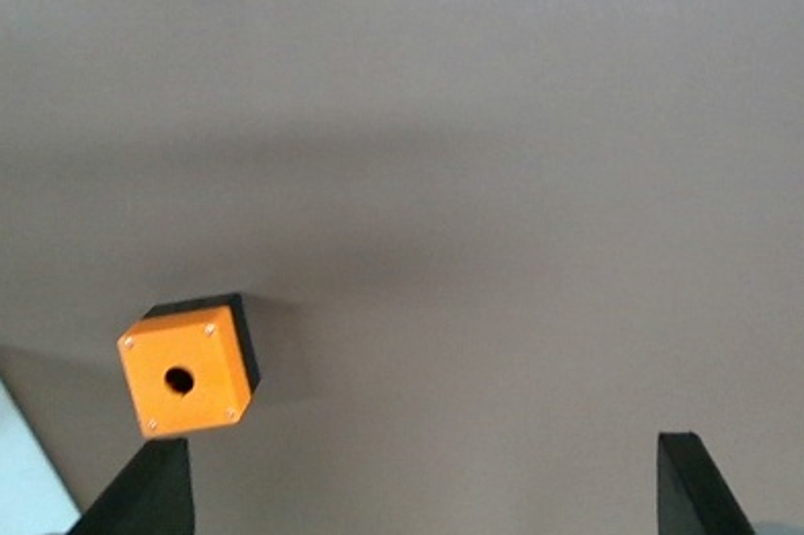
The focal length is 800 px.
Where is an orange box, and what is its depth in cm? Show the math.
Pixel: (187, 353)
Endpoints: (127, 382), (250, 351)
Span in the image = √((250 - 127)² + (382 - 351)²) = 127 px
Physical span ≈ 8.7 cm
Depth = focal length · physical span / span in the image = 800 · 8.7 / 127 = 54.8 cm
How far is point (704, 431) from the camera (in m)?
0.65
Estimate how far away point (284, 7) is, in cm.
58.0
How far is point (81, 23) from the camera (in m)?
0.58
